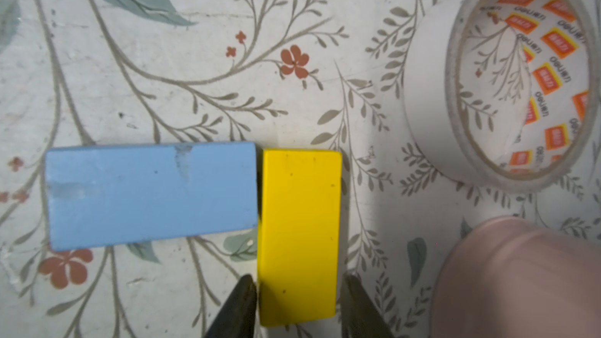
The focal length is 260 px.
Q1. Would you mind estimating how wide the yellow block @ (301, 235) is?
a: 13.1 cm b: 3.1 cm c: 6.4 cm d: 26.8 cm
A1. b

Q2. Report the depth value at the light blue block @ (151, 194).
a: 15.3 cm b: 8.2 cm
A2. b

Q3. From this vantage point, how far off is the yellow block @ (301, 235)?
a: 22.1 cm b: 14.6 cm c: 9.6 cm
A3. c

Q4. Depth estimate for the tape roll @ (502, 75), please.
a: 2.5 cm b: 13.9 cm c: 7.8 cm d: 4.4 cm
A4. b

